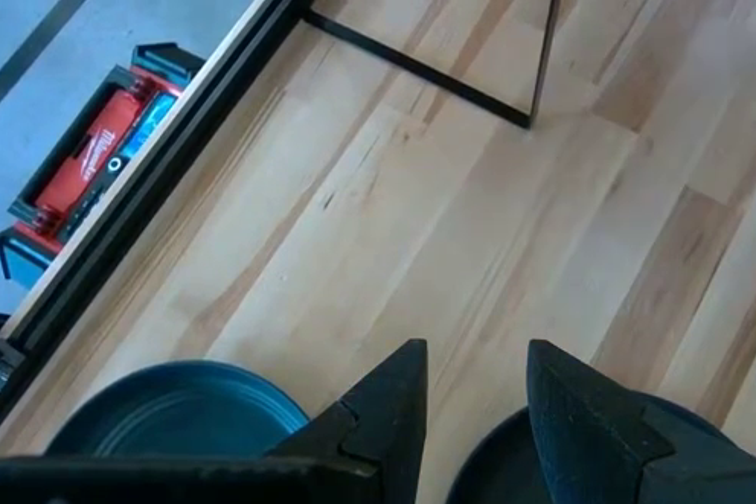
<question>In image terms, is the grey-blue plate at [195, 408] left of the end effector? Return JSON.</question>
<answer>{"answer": true}</answer>
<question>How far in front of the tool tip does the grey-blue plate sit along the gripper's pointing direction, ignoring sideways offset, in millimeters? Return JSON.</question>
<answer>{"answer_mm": 171}</answer>
